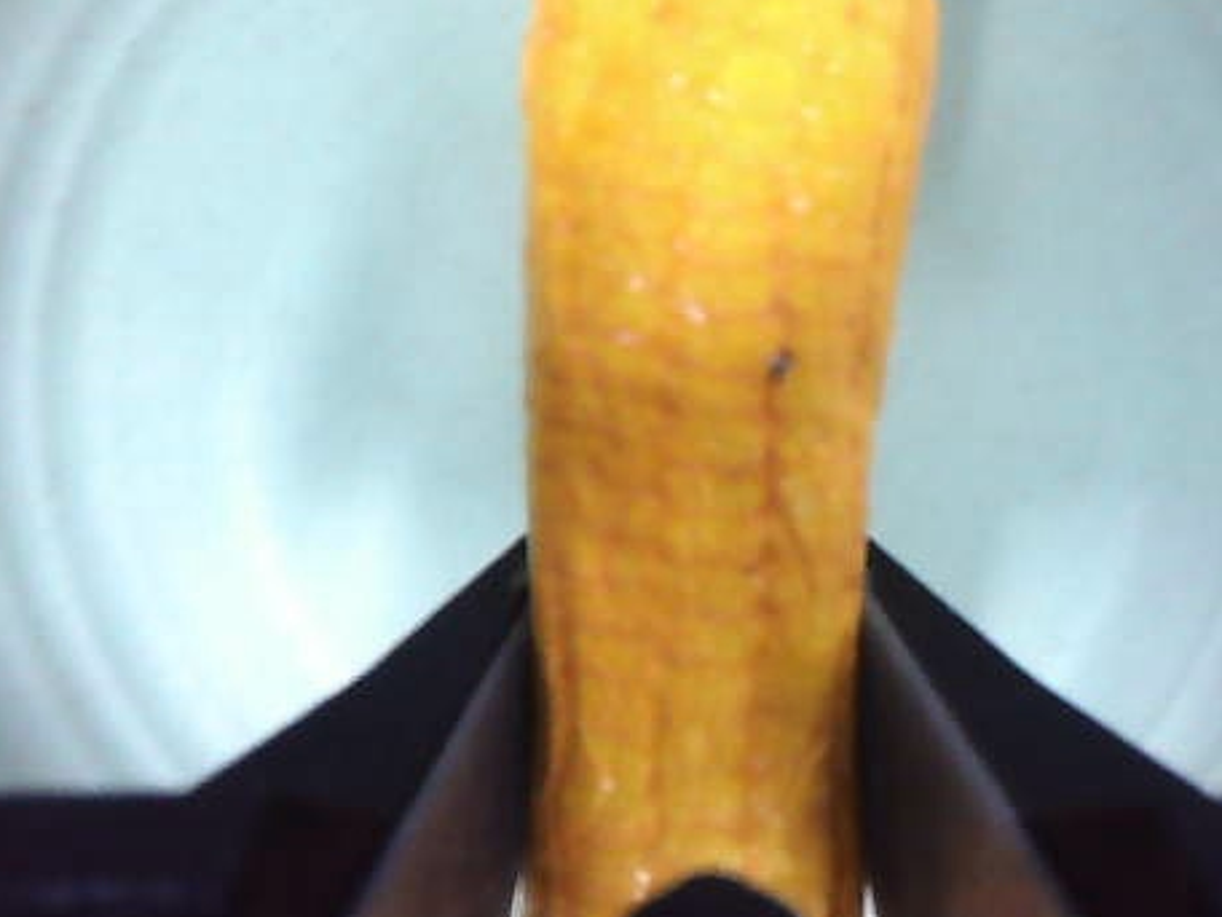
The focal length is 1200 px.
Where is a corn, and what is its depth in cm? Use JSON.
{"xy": [724, 392], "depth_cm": 9.4}
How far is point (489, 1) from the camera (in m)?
0.14
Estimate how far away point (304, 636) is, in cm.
15.4
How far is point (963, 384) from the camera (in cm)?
15.0
